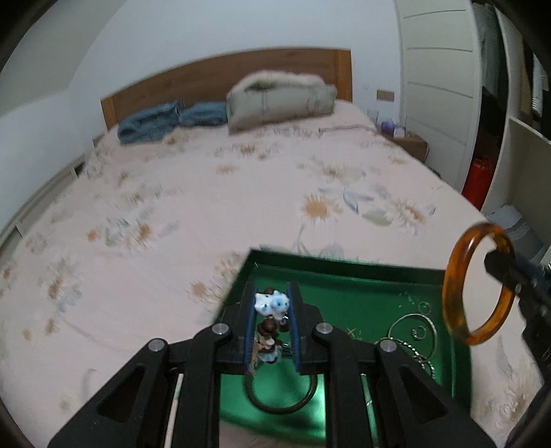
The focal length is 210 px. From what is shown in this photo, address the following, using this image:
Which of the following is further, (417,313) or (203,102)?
(203,102)

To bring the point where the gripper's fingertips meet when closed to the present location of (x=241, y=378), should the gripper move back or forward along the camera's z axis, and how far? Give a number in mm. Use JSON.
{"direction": "forward", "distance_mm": 53}

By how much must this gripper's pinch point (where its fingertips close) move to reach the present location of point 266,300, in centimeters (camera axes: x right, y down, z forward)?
(-0.3, -0.1, -3.0)

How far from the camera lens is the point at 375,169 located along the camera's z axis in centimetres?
53.0

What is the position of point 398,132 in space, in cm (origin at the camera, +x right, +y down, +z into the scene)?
(81.9, -65.0, 109.2)

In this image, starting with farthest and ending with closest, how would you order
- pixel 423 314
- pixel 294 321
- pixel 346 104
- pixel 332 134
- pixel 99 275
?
pixel 346 104 → pixel 332 134 → pixel 99 275 → pixel 423 314 → pixel 294 321

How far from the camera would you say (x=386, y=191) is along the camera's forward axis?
437mm

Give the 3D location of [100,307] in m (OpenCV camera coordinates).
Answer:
(-0.285, 0.125, 0.247)

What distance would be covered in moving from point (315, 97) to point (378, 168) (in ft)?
1.765

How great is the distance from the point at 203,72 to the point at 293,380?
154.9 cm

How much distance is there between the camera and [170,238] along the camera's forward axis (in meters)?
0.370

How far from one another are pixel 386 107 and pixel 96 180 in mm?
1994

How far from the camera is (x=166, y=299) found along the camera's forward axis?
0.263 meters

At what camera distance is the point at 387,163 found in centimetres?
56.2

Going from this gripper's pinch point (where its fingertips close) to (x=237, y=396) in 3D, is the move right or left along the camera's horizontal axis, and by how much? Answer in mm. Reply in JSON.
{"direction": "left", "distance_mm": 36}

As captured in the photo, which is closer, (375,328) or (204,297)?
(375,328)

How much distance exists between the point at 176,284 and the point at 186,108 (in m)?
1.136

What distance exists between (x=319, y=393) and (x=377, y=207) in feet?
1.156

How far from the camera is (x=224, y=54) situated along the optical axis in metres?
0.976

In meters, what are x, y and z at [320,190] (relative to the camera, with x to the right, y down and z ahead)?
(0.104, -0.091, 0.451)

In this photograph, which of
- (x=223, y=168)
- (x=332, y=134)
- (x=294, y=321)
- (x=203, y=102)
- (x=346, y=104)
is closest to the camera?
(x=294, y=321)

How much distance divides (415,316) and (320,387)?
146 millimetres

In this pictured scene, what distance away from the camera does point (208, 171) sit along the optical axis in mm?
600

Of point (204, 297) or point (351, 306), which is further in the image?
point (204, 297)

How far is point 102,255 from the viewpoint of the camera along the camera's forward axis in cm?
34.7

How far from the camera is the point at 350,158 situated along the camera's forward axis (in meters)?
0.594

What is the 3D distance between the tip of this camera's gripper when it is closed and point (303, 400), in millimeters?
134
